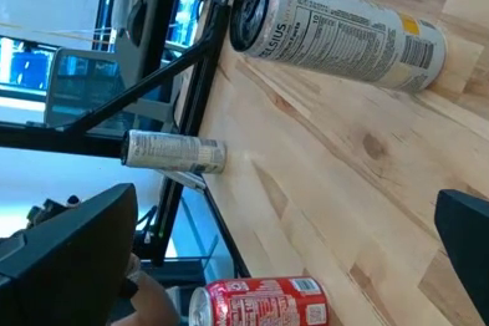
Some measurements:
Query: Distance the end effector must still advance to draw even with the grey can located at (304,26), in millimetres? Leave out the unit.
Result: 161
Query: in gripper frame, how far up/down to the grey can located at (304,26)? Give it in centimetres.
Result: 3.1 up
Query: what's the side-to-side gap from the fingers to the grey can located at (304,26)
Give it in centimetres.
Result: 1.9 to the right
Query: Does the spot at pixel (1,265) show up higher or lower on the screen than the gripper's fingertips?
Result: lower
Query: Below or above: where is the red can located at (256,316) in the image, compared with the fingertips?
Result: below
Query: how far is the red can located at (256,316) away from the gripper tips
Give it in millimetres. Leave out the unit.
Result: 276
